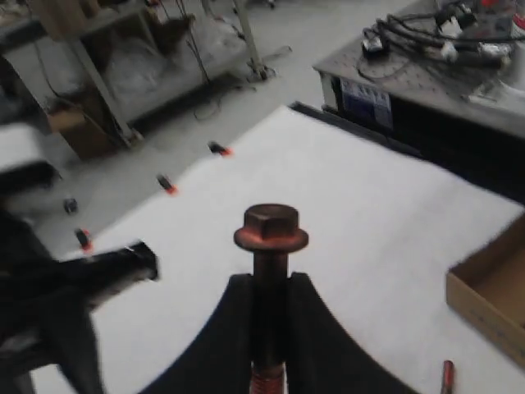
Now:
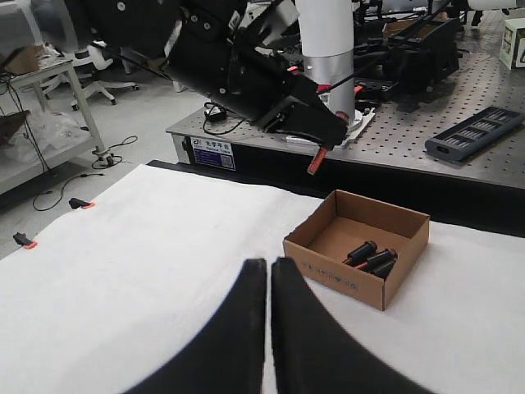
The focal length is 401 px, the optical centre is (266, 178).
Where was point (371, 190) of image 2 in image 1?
out of view
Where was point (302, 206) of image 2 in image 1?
[475, 205]
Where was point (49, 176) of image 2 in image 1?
[208, 86]
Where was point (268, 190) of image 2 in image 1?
[432, 171]
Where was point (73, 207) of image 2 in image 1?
[212, 150]
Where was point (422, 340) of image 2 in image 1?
out of view
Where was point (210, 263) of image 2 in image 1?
[343, 260]
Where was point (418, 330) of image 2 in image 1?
out of view
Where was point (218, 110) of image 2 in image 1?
[379, 42]
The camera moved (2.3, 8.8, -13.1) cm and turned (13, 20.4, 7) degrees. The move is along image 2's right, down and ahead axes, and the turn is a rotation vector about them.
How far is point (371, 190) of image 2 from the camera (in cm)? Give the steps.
In image 1: out of view, so can't triangulate
Estimated depth ≈ 71.3 cm
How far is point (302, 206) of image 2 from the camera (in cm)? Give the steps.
In image 1: (475, 205)
Lens distortion: small
Corrected for the turn = (475, 205) rotated by (-13, -20.4, -7) degrees = (327, 276)
Shift in y = 276 - 206 = 70 px
Pixels from centre = 276 - 178 = 98 px
Depth = (focal length * move down - pixels from centre * move ahead) / shift = (401 * 8.8 - 98 * (-13.1)) / 70 = (3528.8 - (-1283.8)) / 70 = 4812.6 / 70 = 68.8 cm
